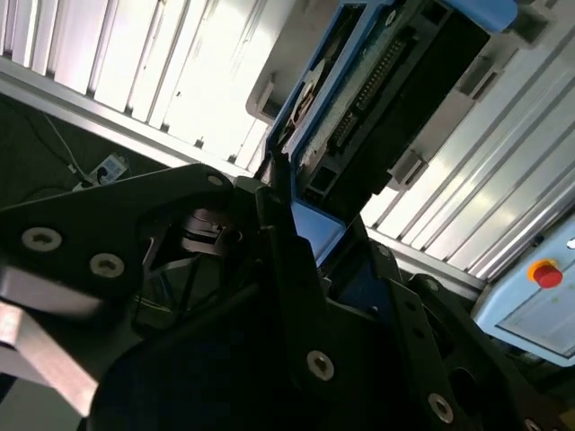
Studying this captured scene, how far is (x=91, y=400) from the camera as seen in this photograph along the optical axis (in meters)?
0.053

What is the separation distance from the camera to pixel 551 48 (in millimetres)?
349

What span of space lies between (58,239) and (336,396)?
2.24 inches

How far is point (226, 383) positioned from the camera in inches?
2.42

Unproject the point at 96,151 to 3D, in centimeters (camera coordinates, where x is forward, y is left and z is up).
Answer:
(123.5, 65.9, 21.8)

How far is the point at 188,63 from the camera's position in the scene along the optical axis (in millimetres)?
351

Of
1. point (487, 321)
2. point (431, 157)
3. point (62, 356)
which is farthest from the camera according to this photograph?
point (487, 321)

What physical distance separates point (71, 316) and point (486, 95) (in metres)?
0.422

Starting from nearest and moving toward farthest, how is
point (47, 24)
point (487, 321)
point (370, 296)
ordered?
point (370, 296) < point (47, 24) < point (487, 321)

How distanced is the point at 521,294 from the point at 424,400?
50.3 centimetres

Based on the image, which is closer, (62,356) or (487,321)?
(62,356)

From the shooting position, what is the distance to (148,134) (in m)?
0.386

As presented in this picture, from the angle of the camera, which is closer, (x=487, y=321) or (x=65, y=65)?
(x=65, y=65)

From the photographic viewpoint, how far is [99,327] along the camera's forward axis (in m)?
0.062

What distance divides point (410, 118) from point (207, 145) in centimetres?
32.3

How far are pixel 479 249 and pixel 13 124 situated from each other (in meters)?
1.415

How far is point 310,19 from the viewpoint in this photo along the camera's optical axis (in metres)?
0.329

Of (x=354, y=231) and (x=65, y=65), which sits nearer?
(x=354, y=231)

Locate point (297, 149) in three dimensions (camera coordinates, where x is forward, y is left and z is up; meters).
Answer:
(0.138, -0.005, 0.025)

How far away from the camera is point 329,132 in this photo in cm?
11.3

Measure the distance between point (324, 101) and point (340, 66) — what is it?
1.3cm

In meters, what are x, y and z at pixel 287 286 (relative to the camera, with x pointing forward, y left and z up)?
(0.078, 0.000, -0.016)

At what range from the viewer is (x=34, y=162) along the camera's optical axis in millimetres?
1254
